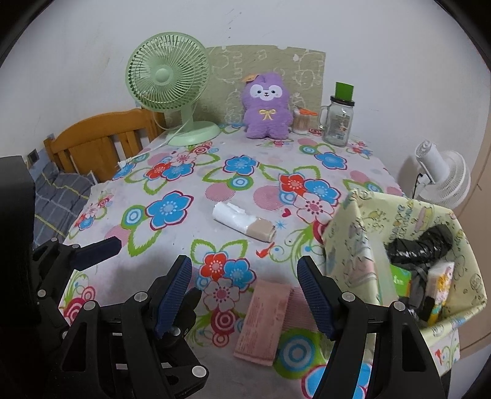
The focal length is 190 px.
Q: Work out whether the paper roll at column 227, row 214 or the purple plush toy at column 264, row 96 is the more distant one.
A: The purple plush toy.
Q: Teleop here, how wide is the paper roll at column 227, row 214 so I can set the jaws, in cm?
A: Around 2.8 cm.
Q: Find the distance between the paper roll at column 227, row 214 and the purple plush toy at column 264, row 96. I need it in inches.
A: Around 14.9 in.
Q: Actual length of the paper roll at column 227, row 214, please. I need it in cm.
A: Around 9.7 cm.
